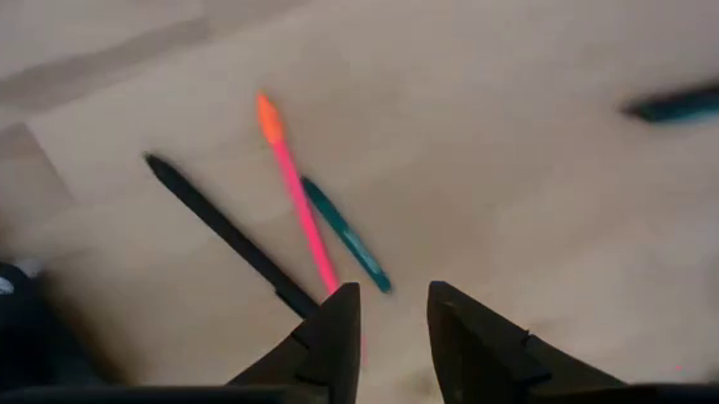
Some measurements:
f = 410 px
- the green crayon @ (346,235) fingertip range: 13.7 cm
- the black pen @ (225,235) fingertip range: 15.3 cm
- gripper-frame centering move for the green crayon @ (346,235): 1.5 cm left and 3.0 cm down
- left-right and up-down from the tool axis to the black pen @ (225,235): 8.4 cm left and 2.7 cm down
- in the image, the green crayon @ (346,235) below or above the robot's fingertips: above
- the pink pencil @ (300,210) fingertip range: 14.0 cm
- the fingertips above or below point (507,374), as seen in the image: above
